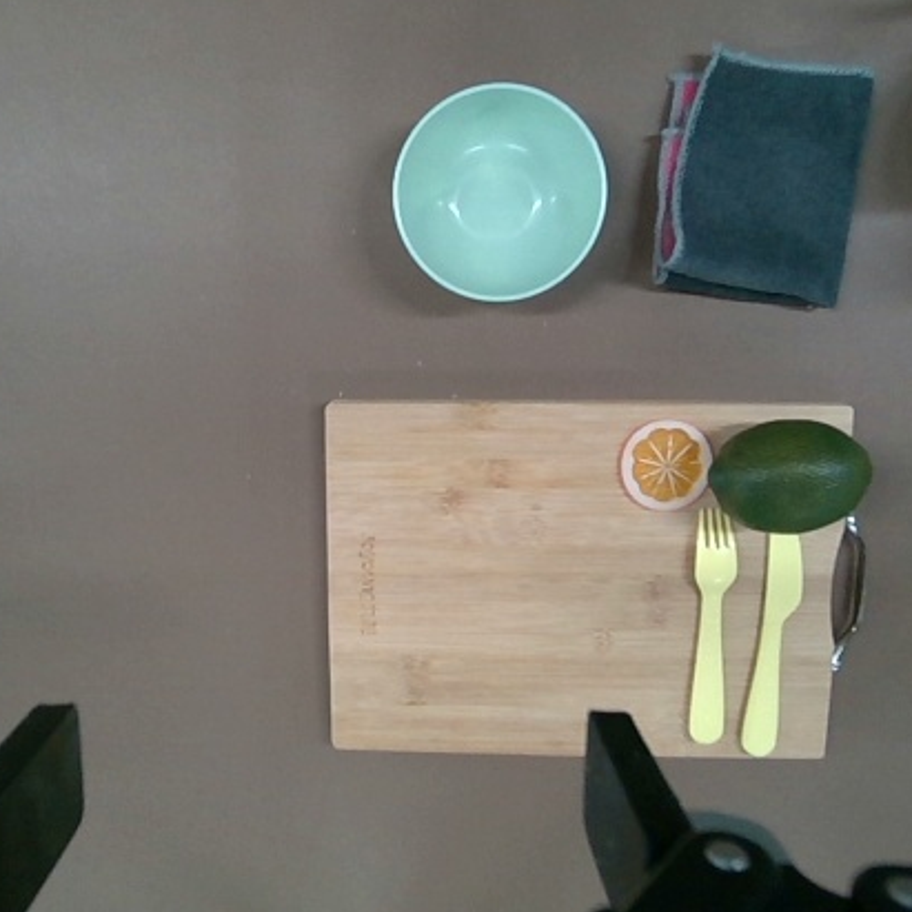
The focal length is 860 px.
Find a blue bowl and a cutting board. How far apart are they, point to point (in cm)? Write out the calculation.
Blue bowl: pixel (498, 180), depth ≈ 52.7 cm
Cutting board: pixel (509, 598), depth ≈ 56.5 cm
Offset across the image ≈ 26.4 cm
Depth offset = 56.5 - 52.7 = 3.8 cm
Distance = sqrt(offset across the image^2 + depth offset^2) = sqrt(26.4^2 + 3.8^2) = 26.7 cm
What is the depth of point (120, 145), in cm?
54.8
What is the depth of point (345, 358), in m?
0.560
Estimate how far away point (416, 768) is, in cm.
59.9
